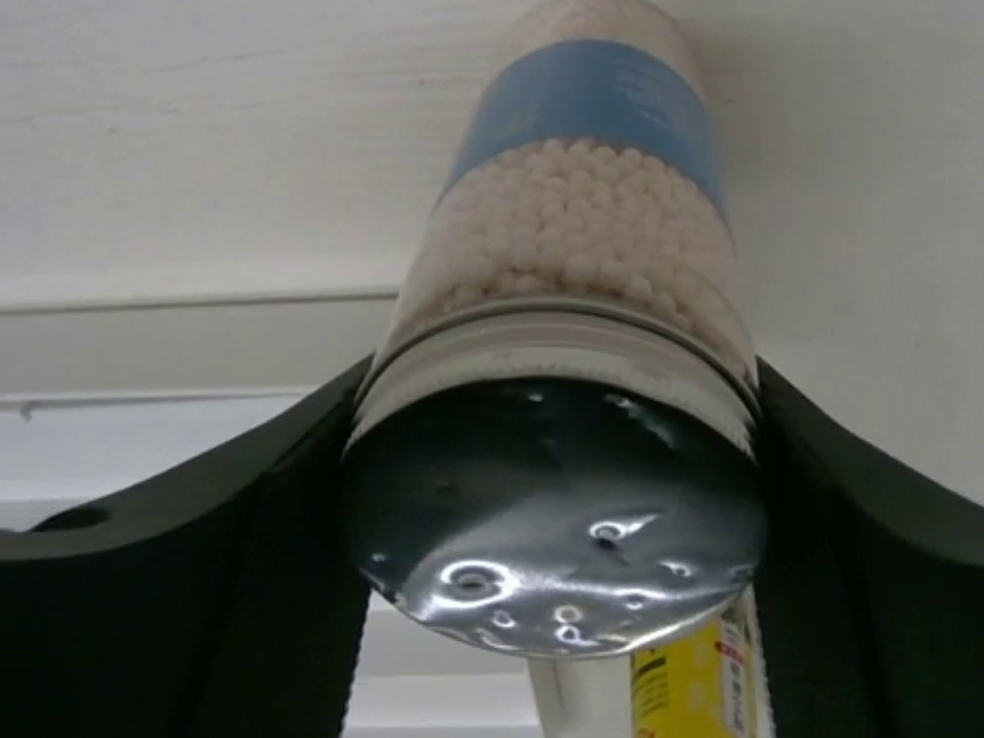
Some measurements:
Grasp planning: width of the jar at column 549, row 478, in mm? about 50 mm
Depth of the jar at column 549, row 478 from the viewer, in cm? about 9.8 cm
